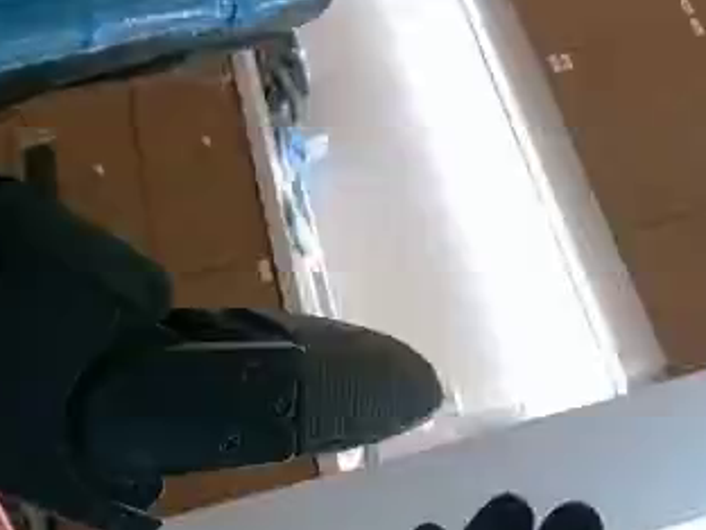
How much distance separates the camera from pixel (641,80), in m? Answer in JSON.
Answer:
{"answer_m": 2.02}
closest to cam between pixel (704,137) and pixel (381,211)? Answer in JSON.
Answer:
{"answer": "pixel (704,137)"}
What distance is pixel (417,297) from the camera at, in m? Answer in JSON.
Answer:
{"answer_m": 2.20}
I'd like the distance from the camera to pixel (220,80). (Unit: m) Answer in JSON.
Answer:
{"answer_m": 2.25}
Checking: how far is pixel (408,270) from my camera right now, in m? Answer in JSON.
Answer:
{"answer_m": 2.23}
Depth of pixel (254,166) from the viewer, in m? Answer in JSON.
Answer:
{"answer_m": 2.12}
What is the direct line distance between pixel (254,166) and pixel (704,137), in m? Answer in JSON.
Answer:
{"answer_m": 1.03}
